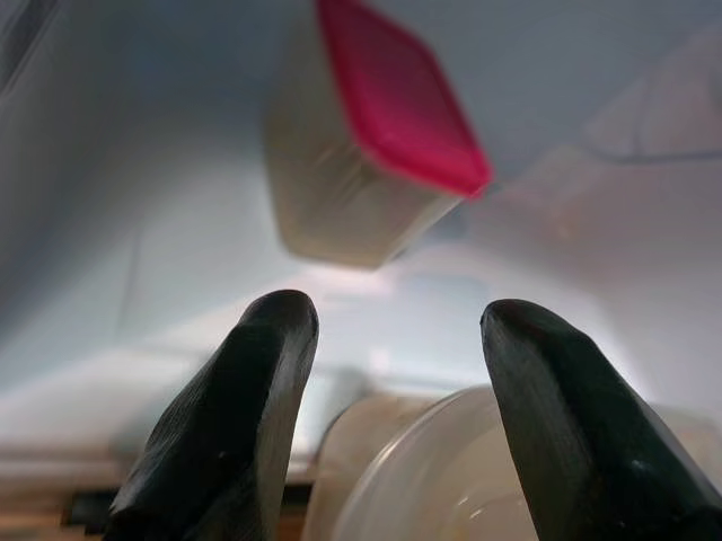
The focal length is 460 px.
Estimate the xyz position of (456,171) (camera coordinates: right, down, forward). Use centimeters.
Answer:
(3.7, -3.9, 18.4)

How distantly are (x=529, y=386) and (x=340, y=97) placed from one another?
13.9cm

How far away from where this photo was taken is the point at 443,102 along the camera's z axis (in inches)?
8.22

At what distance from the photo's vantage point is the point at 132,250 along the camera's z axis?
0.539 ft

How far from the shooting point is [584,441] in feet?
0.20

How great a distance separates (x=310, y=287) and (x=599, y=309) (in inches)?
9.71

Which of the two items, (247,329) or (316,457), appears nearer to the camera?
(247,329)

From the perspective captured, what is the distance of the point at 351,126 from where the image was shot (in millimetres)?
172

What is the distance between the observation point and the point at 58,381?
129mm

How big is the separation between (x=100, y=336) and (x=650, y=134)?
361 mm

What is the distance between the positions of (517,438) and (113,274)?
0.448 feet

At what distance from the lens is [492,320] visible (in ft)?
0.32

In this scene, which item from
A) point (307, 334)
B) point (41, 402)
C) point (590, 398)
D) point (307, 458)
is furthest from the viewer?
point (307, 458)

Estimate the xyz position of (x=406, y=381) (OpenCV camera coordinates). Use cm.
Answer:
(2.0, 5.1, 21.0)

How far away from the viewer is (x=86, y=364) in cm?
13.6

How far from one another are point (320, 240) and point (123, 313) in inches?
3.33

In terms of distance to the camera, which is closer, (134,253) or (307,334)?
(307,334)

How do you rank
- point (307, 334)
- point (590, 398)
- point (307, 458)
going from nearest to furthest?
point (590, 398) → point (307, 334) → point (307, 458)

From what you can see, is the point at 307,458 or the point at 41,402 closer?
the point at 41,402

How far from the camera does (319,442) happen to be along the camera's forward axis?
168 millimetres

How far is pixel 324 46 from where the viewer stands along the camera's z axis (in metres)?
0.19

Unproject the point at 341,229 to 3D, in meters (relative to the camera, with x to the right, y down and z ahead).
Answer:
(-0.009, -0.017, 0.196)

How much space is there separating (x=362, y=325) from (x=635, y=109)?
254 mm
